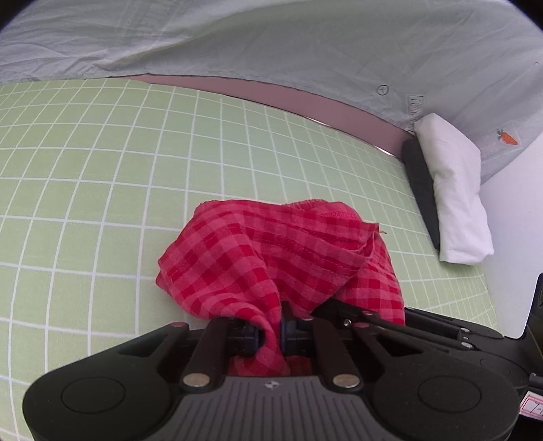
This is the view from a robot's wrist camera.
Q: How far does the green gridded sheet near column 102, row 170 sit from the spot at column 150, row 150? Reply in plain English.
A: I'd say 6.5 cm.
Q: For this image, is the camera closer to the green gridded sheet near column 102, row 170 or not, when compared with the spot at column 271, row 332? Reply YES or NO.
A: NO
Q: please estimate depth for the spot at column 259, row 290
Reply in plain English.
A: I'd say 12.1 cm.
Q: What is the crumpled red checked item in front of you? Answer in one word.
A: Cloth
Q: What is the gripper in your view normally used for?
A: It is used for grasping and moving objects.
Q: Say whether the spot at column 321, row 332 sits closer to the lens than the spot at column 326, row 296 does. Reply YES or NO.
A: YES
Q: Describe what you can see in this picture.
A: A black gripper is at a crumpled red checked cloth lying on a pale green surface with white grid lines, with pale fabric behind it and a folded white item and a dark item at the right.
